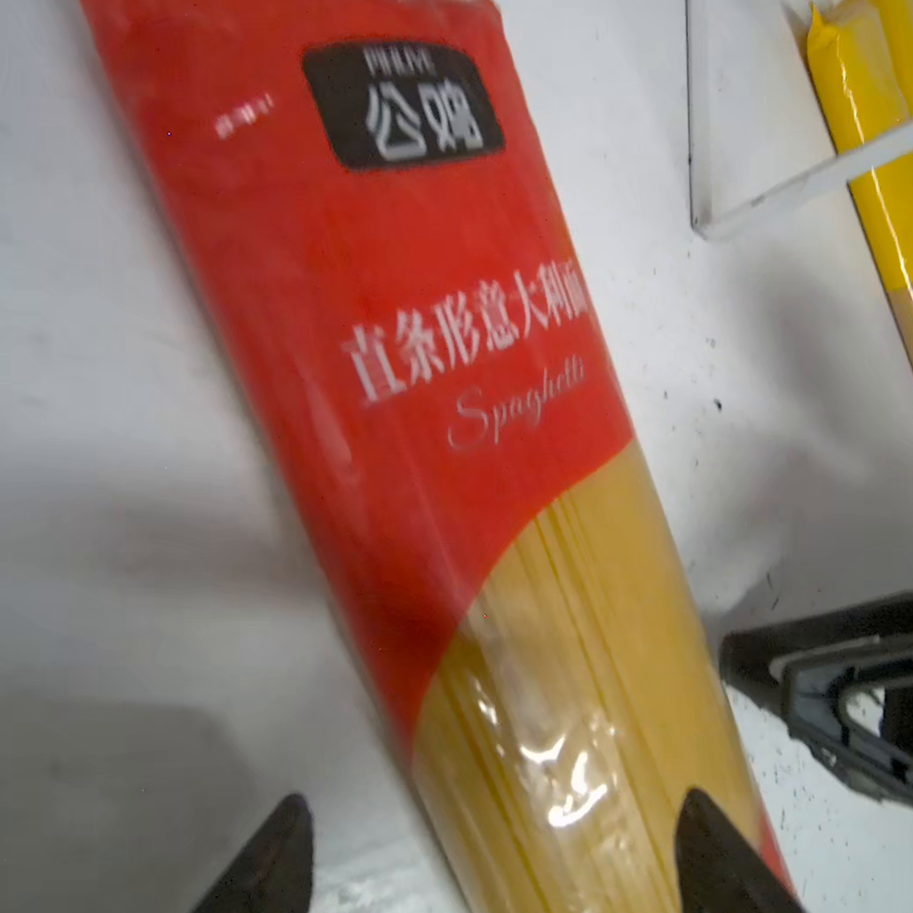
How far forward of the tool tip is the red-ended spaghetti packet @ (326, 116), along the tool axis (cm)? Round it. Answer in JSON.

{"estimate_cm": 5}

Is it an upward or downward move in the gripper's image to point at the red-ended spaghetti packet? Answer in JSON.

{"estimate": "up"}

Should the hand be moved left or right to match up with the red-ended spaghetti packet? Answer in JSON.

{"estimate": "left"}

